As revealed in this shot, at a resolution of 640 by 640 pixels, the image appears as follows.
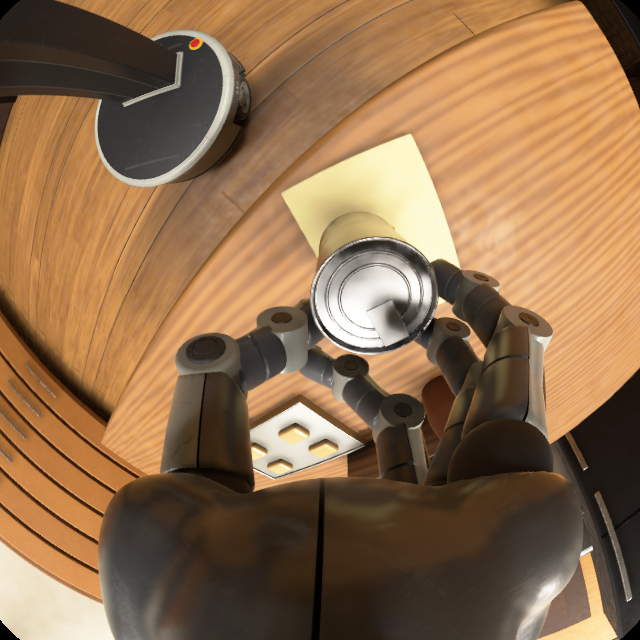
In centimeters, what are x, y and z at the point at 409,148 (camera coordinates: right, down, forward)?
(7.2, -13.8, 17.3)

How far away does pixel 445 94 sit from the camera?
5.82 inches

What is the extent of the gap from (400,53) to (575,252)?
100.7 cm

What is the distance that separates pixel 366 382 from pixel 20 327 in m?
3.400

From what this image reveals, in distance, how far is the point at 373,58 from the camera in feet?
2.052

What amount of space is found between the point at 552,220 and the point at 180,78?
38.52 inches

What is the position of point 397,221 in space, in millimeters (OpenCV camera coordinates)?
(65, -83, 207)

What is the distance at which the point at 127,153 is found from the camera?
0.612 m

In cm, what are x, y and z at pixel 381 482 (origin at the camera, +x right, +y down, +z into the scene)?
(1.0, 2.5, 3.5)

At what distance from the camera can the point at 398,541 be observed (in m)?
0.021

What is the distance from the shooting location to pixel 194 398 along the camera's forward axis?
79 mm

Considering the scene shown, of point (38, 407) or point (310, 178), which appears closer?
point (310, 178)

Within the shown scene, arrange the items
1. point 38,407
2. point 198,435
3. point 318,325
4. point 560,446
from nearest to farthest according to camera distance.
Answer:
point 198,435 < point 318,325 < point 560,446 < point 38,407

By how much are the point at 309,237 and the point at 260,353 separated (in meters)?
0.137

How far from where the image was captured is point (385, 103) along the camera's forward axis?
6.29 inches

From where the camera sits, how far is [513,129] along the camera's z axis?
0.152 metres

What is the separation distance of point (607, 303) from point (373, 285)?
429 mm

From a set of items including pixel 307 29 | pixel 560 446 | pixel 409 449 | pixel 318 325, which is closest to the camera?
pixel 409 449

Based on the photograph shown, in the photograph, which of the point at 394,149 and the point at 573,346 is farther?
the point at 573,346

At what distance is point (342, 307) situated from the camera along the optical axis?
126 mm

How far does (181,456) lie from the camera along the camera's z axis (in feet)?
0.197

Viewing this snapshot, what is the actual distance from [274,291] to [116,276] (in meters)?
1.420

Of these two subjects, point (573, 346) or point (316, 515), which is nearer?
point (316, 515)
